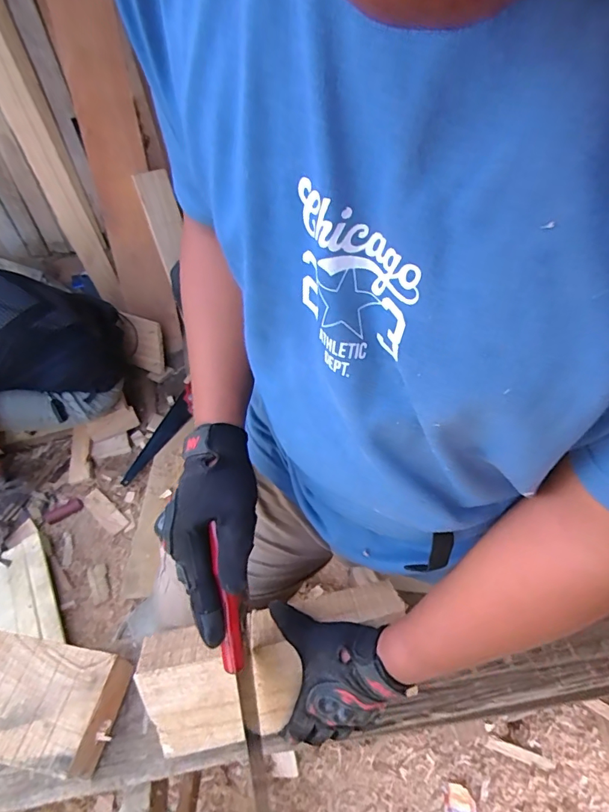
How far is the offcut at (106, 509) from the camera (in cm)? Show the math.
Opposite edges: (89, 492), (123, 530)
Real size ≈ 16.2 cm
Size in pixels = √((123 − 89)² + (530 − 492)²) = 51 px
Focal length ≈ 450 px
Depth = focal length × real size ÷ size in pixels = 450 × 16.2 ÷ 51 = 142.9 cm
